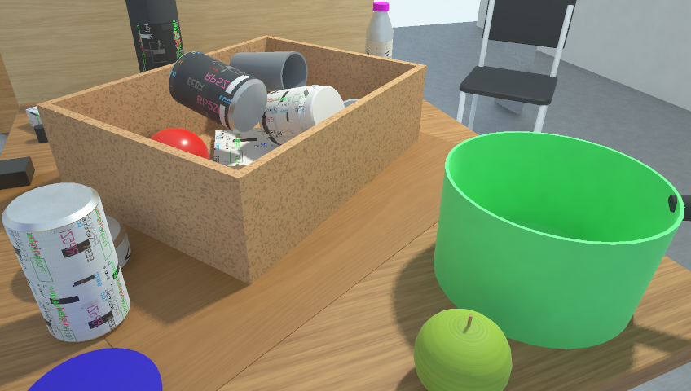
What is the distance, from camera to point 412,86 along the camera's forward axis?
26.60 inches

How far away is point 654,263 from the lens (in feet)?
1.248

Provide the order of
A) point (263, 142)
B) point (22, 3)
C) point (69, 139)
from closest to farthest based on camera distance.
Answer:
1. point (69, 139)
2. point (263, 142)
3. point (22, 3)

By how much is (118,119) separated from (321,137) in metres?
0.294

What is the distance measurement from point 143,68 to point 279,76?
0.915 ft

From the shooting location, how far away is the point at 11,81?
0.863 m

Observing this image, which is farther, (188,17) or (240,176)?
(188,17)

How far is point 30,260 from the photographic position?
0.353 meters

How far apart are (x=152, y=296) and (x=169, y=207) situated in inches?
3.50

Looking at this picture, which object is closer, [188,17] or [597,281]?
[597,281]

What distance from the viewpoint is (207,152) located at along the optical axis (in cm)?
59.0

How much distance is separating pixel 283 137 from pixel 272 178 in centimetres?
20.6

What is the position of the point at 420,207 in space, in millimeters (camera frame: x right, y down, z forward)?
(94, 15, 594)

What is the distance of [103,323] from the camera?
1.315 ft

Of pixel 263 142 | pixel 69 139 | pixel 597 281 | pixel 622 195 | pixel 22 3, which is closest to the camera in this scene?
pixel 597 281

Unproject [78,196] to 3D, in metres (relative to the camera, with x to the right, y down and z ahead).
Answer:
(-0.207, 0.001, 0.371)

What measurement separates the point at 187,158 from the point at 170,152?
21 millimetres

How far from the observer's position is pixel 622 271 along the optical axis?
0.365m

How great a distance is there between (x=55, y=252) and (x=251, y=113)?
31.8cm

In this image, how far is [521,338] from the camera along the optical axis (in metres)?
0.414

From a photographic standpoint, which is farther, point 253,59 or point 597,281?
point 253,59

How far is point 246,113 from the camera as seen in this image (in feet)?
1.993

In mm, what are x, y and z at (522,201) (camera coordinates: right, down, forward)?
(206, 7, 557)
